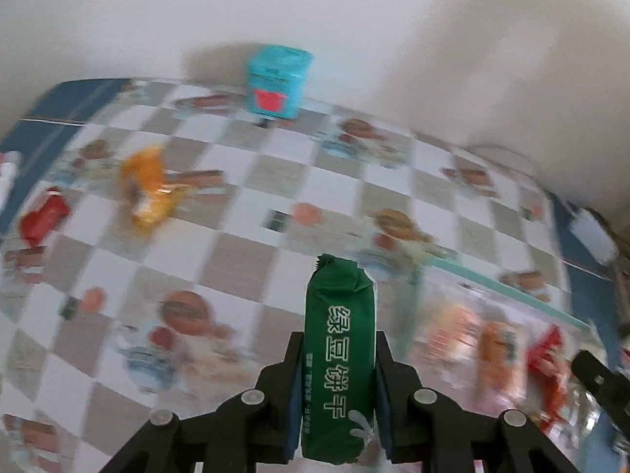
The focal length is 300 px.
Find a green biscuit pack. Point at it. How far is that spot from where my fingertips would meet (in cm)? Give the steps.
Where the fingertips would meet: at (333, 342), depth ≈ 13.1 cm
Green biscuit pack: at (339, 337), depth ≈ 9.4 cm
Forward = object depth - fingertip depth = 9.4 - 13.1 = -3.7 cm
Right of the fingertips ≈ 0.2 cm
Down from the fingertips ≈ -1.1 cm
Distance = √(forward² + right² + down²) = √((-3.7)² + 0.2² + (-1.1)²) = 3.9 cm
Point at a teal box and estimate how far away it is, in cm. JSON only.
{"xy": [277, 72], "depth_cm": 31.8}
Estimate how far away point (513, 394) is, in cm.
23.1
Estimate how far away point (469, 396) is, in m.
0.234
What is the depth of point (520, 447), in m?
0.051
